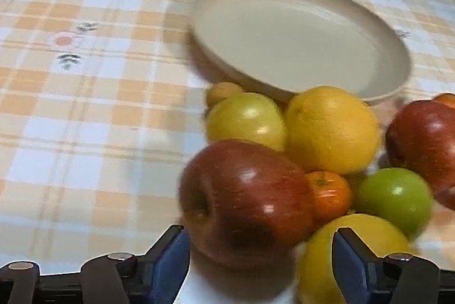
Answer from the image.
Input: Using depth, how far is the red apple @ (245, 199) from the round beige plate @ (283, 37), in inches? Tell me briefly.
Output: About 9.3 inches, straight-line.
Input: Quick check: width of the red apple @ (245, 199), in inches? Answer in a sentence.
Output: I'd estimate 2.4 inches.
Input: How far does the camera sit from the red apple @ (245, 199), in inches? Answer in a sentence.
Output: The red apple @ (245, 199) sits about 7.6 inches away.
